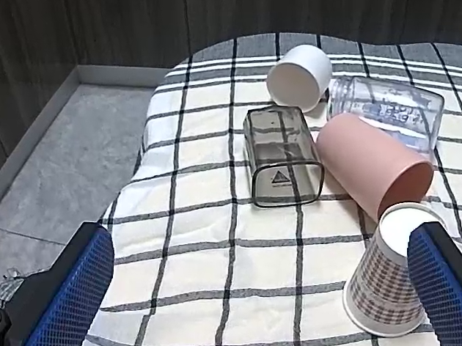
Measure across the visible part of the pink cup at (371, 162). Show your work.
Actual span: about 6.7 cm
Endpoints: (344, 190), (395, 139)
Apparent span = sqrt((395 - 344)^2 + (190 - 139)^2) = 72 px
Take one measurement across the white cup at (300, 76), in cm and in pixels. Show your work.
Actual span: about 6.6 cm
Endpoints: (275, 64), (325, 89)
Apparent span = sqrt((325 - 275)^2 + (89 - 64)^2) = 56 px
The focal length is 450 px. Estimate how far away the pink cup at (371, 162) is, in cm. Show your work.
Distance = focal length * actual span / apparent span = 450 * 6.7 / 72 = 41.9 cm
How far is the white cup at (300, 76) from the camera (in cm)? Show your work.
Distance = focal length * actual span / apparent span = 450 * 6.6 / 56 = 53.0 cm
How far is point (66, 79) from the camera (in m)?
1.333
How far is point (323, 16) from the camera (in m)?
1.188
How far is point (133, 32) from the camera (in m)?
1.291
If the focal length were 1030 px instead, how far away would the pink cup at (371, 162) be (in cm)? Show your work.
Distance = focal length * actual span / apparent span = 1030 * 6.7 / 72 = 95.8 cm
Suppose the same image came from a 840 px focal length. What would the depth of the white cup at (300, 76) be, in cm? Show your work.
Distance = focal length * actual span / apparent span = 840 * 6.6 / 56 = 99.0 cm
